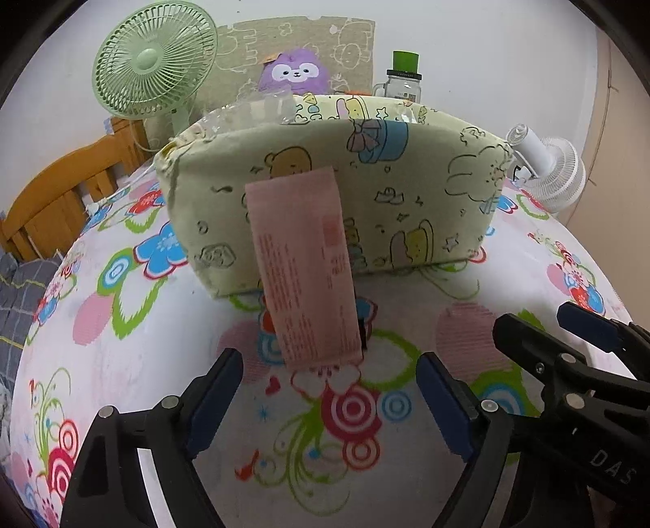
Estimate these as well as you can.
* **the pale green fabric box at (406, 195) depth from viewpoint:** 11.6cm
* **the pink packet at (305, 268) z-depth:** 10.3cm
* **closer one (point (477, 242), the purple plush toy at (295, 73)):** Point (477, 242)
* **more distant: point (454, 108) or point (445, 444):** Point (454, 108)
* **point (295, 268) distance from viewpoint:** 10.3cm
